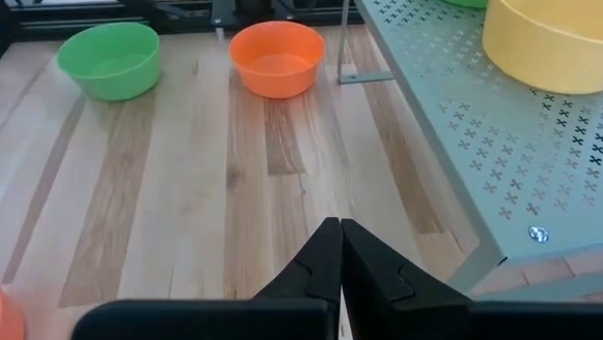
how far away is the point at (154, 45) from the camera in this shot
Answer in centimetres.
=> about 44.9cm
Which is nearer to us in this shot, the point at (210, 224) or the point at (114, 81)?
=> the point at (210, 224)
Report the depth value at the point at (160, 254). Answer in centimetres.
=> about 30.3cm
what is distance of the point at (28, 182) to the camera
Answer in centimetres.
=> about 35.3cm
